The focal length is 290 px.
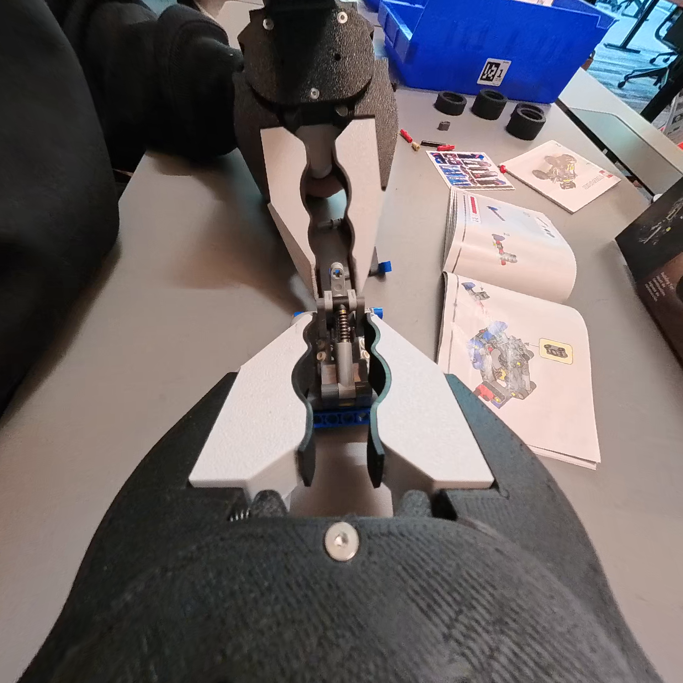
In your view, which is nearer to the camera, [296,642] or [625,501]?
[296,642]

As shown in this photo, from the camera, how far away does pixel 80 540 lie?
0.412ft

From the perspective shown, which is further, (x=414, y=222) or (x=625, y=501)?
(x=414, y=222)

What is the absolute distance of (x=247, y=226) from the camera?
241 mm

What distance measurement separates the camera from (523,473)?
64mm

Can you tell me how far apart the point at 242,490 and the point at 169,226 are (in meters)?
0.24

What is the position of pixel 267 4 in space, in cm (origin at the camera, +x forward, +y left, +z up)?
(15.5, 4.0, 18.2)

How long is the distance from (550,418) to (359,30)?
25.4cm

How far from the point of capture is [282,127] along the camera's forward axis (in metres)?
0.17

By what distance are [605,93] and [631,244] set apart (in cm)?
54.2

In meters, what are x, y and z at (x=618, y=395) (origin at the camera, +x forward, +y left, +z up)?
(0.203, -0.196, -0.038)

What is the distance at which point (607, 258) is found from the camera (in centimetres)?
28.6

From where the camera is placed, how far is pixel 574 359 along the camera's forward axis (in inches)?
7.83

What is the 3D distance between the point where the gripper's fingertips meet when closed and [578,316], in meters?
0.19

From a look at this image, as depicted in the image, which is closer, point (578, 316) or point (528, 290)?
point (578, 316)

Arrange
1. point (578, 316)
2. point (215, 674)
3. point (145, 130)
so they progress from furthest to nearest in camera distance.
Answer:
point (145, 130)
point (578, 316)
point (215, 674)

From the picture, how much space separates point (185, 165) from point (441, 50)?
404 mm

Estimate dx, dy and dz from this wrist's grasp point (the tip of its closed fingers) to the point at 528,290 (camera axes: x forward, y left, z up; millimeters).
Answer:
(86, -155, 28)

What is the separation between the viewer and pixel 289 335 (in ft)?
0.37

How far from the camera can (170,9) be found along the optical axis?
218 mm

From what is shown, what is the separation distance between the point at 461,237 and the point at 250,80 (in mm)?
184

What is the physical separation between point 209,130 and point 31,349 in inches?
8.60

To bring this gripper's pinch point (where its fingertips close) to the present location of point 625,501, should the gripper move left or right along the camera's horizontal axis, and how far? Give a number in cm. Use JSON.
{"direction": "right", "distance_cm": 16.5}

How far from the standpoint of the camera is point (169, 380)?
0.546 feet

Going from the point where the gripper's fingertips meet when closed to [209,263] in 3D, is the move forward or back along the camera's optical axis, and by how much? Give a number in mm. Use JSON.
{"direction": "forward", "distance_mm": 63}

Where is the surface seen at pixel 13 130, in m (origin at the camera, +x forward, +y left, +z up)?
(0.142, 0.162, 0.105)

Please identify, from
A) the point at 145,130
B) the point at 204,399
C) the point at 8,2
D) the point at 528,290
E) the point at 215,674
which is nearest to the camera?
the point at 215,674
